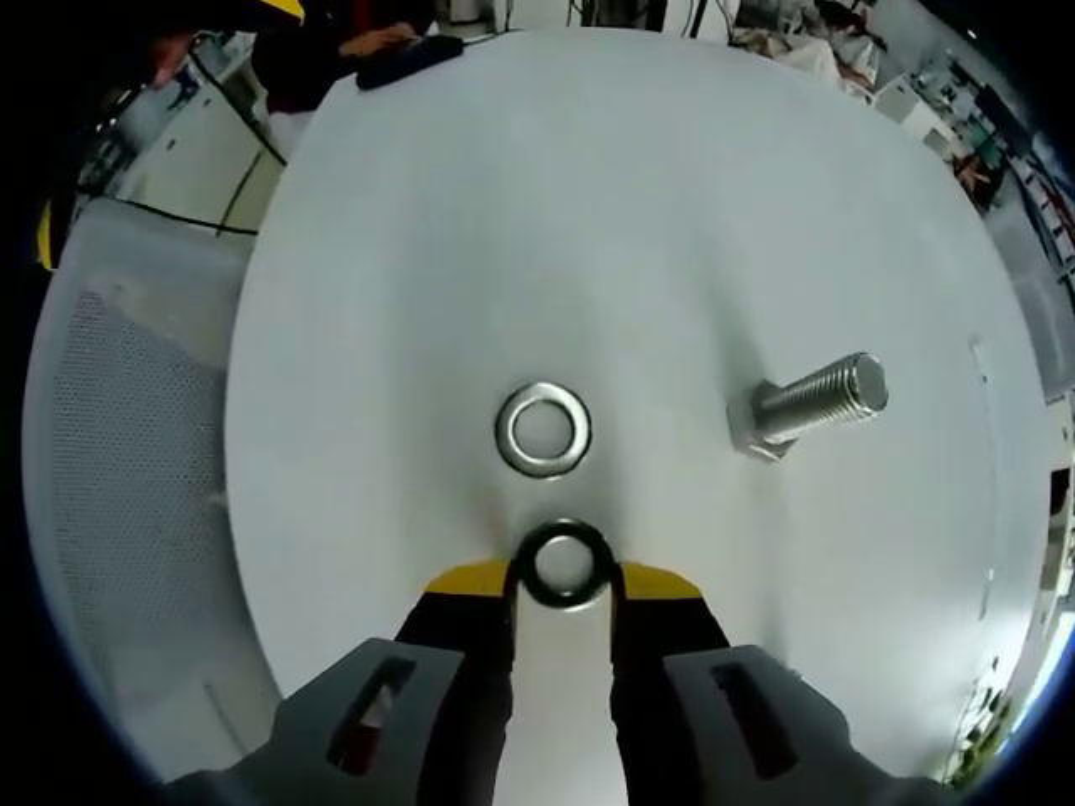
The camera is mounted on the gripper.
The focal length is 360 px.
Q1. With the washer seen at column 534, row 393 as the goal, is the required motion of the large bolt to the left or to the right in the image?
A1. left

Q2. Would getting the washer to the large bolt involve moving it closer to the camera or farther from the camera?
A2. closer

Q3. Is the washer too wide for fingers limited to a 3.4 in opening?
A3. no

